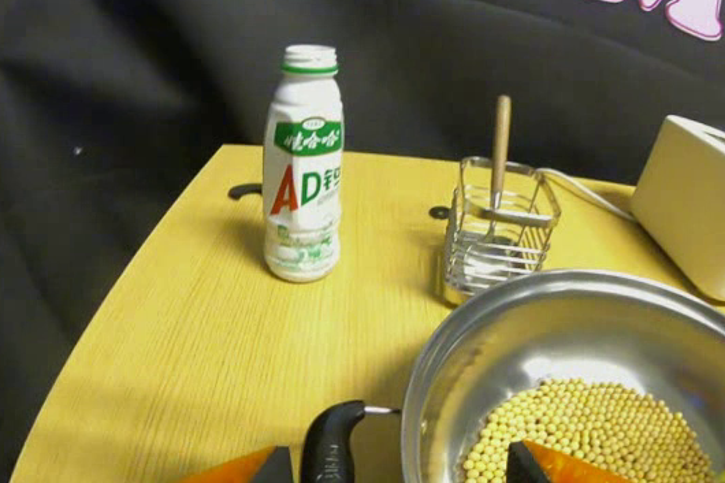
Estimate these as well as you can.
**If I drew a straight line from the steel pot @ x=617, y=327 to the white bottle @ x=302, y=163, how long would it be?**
about 25.8cm

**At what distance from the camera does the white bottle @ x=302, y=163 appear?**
about 28.1cm

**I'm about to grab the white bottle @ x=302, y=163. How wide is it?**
about 5.4cm

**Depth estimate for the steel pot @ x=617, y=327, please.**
about 28.7cm

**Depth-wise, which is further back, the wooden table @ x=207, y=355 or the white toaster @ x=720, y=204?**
the white toaster

